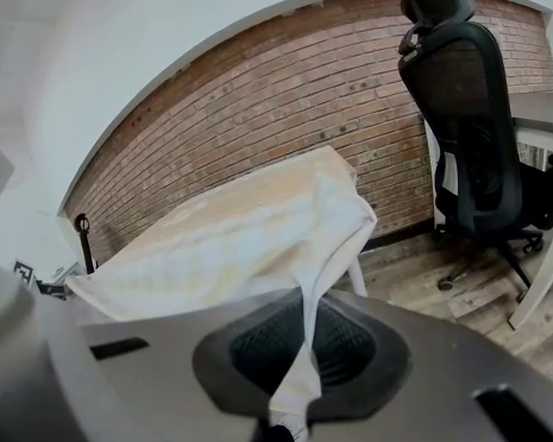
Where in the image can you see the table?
(227, 235)

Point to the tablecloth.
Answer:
[302,366]

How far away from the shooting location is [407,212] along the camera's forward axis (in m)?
0.933

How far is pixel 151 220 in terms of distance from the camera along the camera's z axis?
1401 millimetres

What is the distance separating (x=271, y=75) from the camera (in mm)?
736

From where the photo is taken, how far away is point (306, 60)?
0.664 m

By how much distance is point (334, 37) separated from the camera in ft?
1.886

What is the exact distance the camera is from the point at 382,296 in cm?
81.5

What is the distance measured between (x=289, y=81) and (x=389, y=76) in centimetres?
50.7

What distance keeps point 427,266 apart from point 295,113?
3.609 ft

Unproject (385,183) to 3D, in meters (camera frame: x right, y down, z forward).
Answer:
(0.611, -0.204, 0.880)

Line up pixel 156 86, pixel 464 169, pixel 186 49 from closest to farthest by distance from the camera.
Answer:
pixel 464 169, pixel 186 49, pixel 156 86

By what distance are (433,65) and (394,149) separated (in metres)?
0.540

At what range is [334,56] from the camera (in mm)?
625

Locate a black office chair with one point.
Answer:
[477, 124]

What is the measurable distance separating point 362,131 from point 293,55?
0.522 metres

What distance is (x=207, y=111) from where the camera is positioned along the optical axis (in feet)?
2.917

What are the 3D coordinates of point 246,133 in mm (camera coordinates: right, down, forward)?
(-172, -465, 911)

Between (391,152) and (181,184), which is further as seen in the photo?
(181,184)

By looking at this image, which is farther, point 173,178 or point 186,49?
point 173,178
